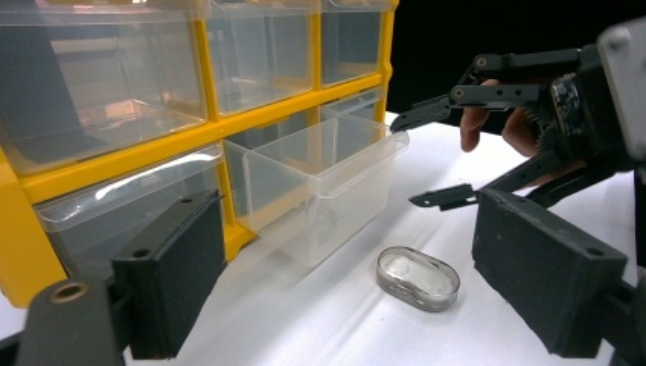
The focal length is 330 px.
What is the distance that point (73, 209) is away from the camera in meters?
0.182

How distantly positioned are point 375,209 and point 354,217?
0.038 m

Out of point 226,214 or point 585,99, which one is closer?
point 585,99

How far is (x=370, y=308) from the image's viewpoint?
0.806 feet

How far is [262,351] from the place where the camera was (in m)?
0.215

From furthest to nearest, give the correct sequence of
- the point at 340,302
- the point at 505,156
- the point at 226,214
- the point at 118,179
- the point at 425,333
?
the point at 505,156, the point at 226,214, the point at 340,302, the point at 425,333, the point at 118,179

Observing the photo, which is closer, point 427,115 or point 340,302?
point 427,115

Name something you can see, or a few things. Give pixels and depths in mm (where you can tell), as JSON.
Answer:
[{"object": "small clear oval case", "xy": [418, 278]}, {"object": "drawer", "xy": [320, 183], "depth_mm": 205}]

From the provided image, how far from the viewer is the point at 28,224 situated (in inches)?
6.45

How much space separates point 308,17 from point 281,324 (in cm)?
25.6

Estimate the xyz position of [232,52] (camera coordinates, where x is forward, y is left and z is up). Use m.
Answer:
(0.248, 0.068, 0.098)

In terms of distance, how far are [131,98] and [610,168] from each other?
287 mm

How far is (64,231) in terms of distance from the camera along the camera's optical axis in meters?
0.189

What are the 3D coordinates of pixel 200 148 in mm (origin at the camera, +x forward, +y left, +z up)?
(238, 89, 25)

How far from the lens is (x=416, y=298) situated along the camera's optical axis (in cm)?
24.1

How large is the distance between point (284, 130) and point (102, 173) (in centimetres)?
15.0

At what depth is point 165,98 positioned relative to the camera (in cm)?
21.6

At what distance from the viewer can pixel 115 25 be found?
0.597ft
